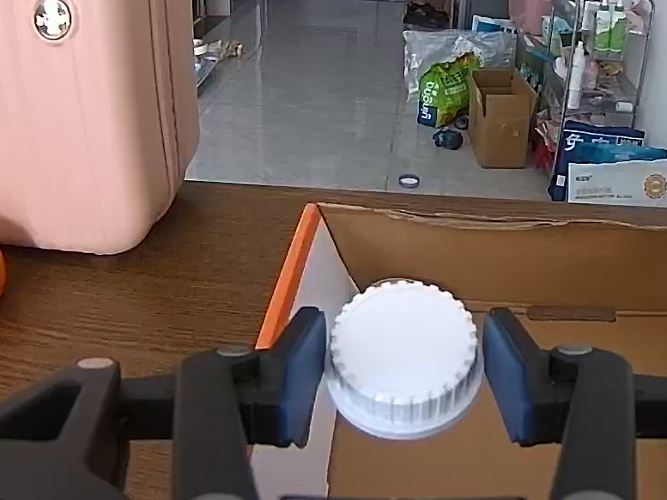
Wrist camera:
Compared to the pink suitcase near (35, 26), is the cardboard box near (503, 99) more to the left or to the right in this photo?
right
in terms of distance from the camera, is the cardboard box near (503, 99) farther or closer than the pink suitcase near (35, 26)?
farther
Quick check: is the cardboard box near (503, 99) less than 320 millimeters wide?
Yes
